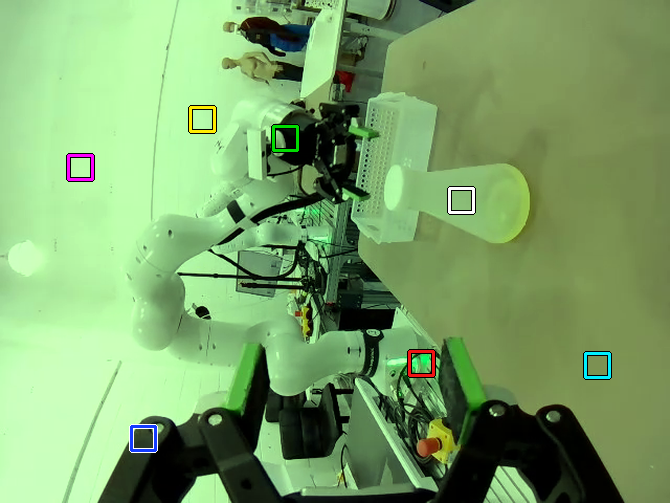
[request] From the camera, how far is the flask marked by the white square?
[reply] 39.7 cm
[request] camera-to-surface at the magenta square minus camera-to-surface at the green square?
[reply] 281.2 cm
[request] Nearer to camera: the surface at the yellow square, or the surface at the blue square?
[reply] the surface at the blue square
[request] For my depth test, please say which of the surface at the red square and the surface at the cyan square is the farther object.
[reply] the surface at the red square
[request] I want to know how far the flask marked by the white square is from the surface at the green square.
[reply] 28.3 cm
